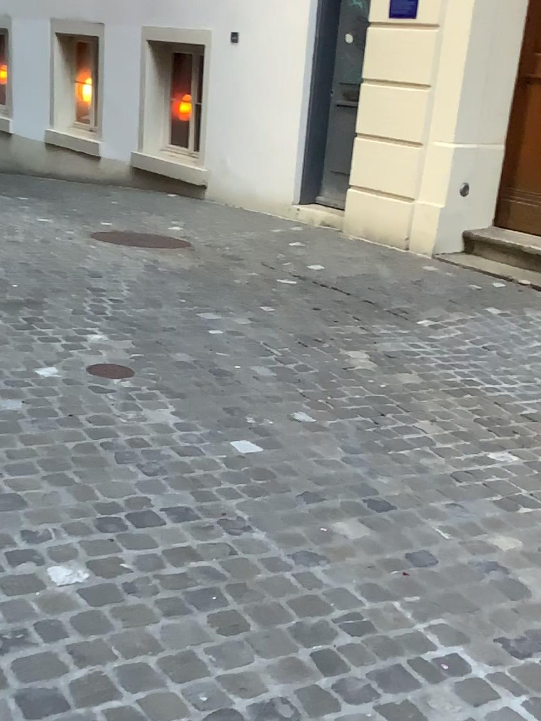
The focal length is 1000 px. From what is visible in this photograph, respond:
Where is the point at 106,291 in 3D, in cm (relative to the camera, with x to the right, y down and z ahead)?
(-81, -34, 489)

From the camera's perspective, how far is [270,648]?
7.15 ft

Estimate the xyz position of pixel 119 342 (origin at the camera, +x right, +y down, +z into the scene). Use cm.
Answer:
(-63, -7, 414)

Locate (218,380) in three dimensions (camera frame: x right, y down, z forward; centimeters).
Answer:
(-20, 8, 390)

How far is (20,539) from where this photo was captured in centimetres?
246

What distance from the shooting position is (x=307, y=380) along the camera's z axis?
4074 mm

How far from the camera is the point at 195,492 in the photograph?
289 centimetres

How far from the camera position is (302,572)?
253 centimetres

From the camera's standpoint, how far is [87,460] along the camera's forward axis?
9.80 ft

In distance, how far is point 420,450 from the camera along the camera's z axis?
3.49m

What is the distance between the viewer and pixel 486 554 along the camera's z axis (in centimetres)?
280

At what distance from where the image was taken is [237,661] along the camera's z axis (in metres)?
2.11
